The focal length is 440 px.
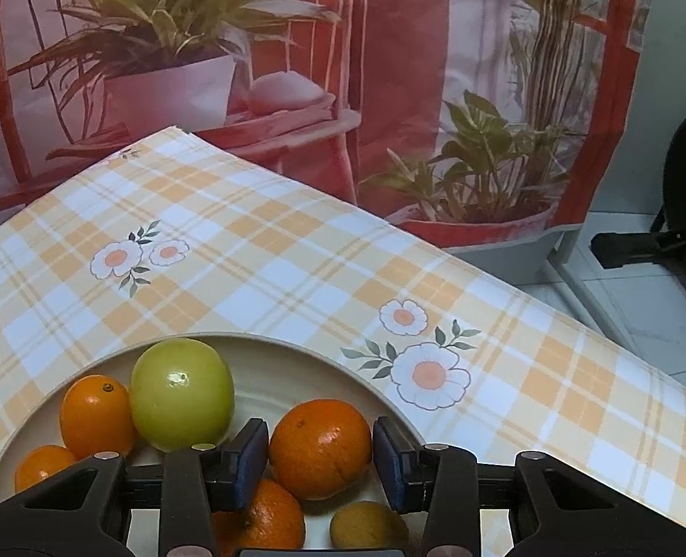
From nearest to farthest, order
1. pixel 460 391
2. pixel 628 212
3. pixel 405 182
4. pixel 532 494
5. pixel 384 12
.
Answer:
pixel 532 494 < pixel 460 391 < pixel 384 12 < pixel 405 182 < pixel 628 212

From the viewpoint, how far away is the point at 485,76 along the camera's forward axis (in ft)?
1.755

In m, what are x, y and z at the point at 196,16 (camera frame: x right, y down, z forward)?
(-0.144, -0.274, 0.379)

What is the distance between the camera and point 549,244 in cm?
85.5

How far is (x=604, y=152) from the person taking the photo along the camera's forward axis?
2.218ft

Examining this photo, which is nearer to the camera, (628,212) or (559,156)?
(559,156)

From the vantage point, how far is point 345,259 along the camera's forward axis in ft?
0.905

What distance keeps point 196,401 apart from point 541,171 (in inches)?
26.89

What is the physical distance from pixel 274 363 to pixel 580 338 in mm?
179

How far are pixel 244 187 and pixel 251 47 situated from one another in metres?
0.202

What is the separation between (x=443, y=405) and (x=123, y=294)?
0.197 metres

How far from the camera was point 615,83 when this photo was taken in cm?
58.1

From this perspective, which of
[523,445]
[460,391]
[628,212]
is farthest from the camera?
[628,212]

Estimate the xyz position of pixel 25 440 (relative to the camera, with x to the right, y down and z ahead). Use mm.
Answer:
(-142, 69, 150)

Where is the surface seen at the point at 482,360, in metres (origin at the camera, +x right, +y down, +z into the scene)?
(0.073, 0.042, 0.221)

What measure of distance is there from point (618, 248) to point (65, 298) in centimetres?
121.8

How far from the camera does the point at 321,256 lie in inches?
10.88

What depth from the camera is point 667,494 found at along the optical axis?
0.159 m

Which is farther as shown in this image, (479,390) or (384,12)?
(384,12)

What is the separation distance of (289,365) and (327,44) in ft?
1.327

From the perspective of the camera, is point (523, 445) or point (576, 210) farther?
point (576, 210)

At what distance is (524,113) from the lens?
1.922 feet

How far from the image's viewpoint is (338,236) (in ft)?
0.962
